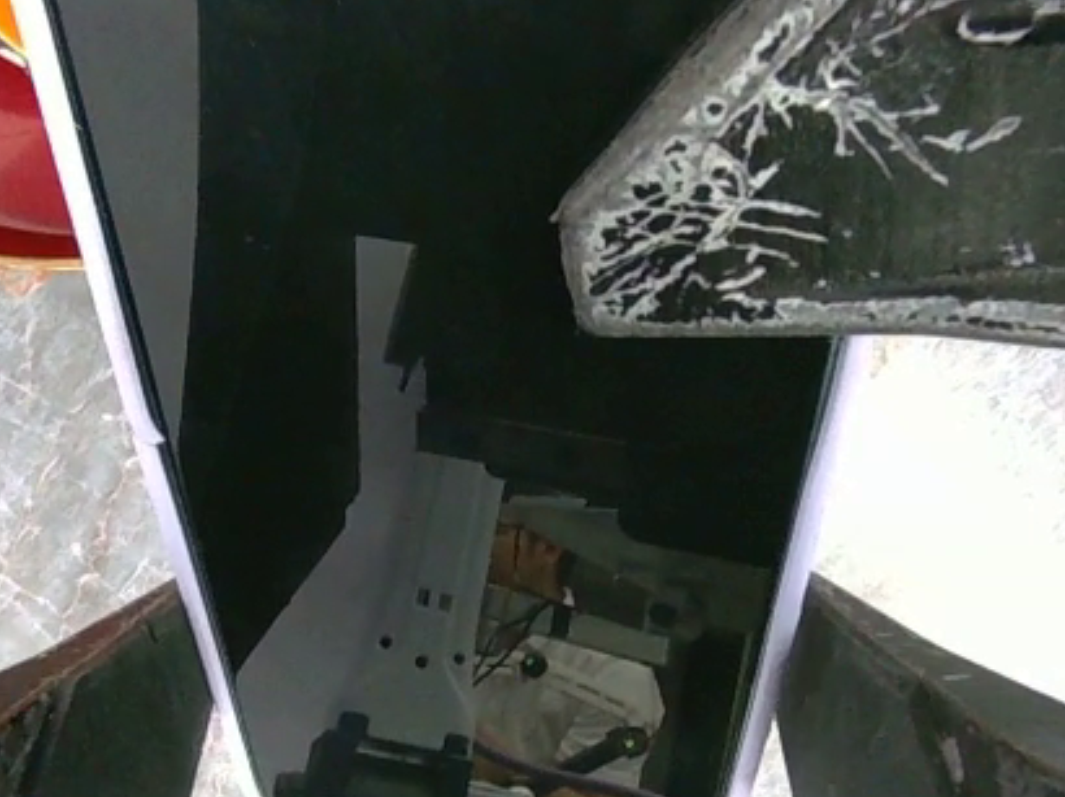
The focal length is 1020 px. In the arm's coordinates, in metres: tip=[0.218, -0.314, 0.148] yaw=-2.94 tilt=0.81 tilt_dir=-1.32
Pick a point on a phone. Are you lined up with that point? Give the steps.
Phone: at (492, 546)
Where the gripper would land if lowered vertically: (491, 594)
Gap right in the picture ≈ 0.002 m
Gap up in the picture ≈ 0.012 m
Picture right, in the arm's axes = (cos(yaw), sin(yaw)) = (cos(-2.94), sin(-2.94)) = (-0.980, -0.200)
Picture up, in the arm's axes = (-sin(yaw), cos(yaw)) = (0.200, -0.980)
Move = gap right × picture right + gap up × picture up = 0.002 × (-0.980, -0.200) + 0.012 × (0.200, -0.980) = (0.000, -0.012) m
New position = tip + move = (0.218, -0.314) + (0.000, -0.012) = (0.218, -0.326) m
Distance to move = √(0.000² + (-0.012)²) = 0.012 m
Lined up (within 0.02 m)? 0.012 < 0.02, so yes
